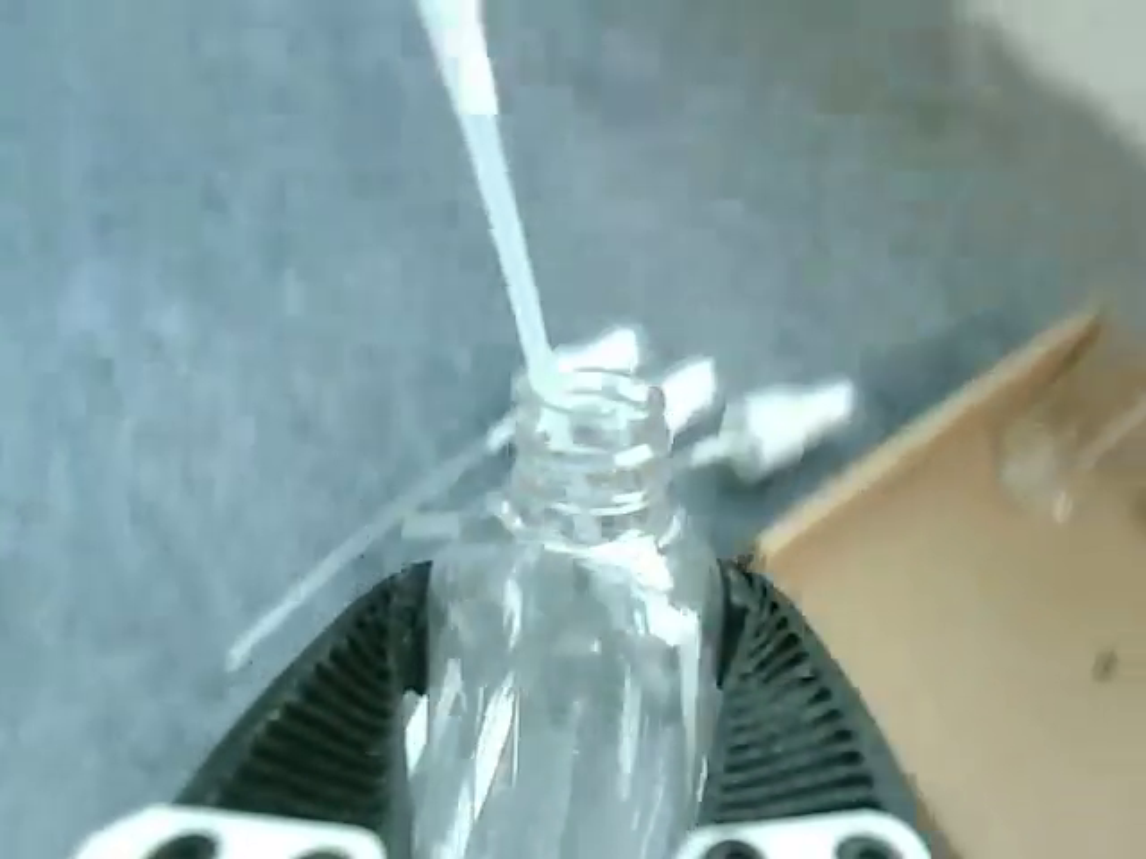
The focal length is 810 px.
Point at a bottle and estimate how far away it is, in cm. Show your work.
Position in the image: (575, 591)
Edges: (430, 607), (717, 632)
Size in the image = sqrt((717 - 430)**2 + (632 - 607)**2) = 288 px
Physical size ~ 3.8 cm
Depth = focal length * physical size / size in the image = 810 * 3.8 / 288 = 10.7 cm
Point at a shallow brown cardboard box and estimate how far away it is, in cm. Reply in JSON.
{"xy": [985, 621], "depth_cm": 24.3}
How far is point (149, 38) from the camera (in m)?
0.310
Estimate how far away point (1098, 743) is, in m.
0.229
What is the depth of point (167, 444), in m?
0.233
